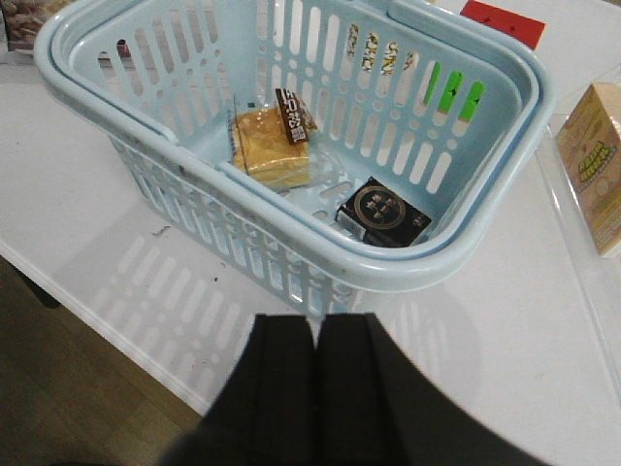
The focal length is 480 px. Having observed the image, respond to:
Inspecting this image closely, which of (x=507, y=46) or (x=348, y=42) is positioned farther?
(x=348, y=42)

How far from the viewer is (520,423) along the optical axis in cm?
37.7

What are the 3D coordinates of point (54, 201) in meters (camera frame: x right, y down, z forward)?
(-0.247, -0.020, 0.470)

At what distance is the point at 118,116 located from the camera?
11.08 inches

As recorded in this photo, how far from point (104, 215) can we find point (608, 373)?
0.47m

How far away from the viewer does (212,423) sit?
0.256ft

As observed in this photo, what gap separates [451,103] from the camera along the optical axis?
41.6cm

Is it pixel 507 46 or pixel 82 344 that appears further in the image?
pixel 82 344

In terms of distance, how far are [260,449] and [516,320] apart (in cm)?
40.6

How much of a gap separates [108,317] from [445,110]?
339 mm

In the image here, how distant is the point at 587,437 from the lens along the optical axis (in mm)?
373

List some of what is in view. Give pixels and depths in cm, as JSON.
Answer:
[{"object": "small dark tissue pack", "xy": [383, 211], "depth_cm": 44.2}, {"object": "small carton", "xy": [598, 165], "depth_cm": 46.5}, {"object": "bread", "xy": [271, 145], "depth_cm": 44.7}]

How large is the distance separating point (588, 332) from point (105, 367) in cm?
105.6

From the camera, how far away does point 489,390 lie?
390 mm

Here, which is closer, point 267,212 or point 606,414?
point 267,212

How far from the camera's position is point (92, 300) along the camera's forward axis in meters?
0.41

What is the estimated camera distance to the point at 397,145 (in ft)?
1.48

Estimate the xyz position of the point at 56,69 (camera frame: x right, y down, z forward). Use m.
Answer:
(-0.162, -0.098, 0.311)
